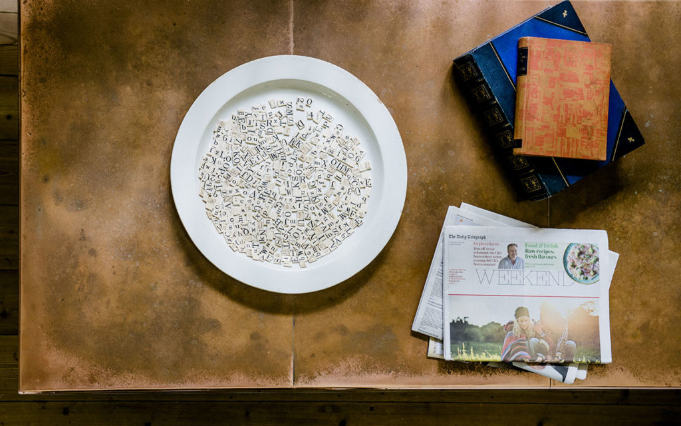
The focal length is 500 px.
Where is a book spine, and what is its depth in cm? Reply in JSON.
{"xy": [497, 125], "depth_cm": 105.3}
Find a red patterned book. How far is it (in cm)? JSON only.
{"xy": [562, 98], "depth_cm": 101.3}
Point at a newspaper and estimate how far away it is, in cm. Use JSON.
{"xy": [526, 295], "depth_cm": 108.8}
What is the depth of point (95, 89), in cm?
105.4
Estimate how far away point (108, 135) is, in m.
1.055
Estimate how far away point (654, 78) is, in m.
1.118
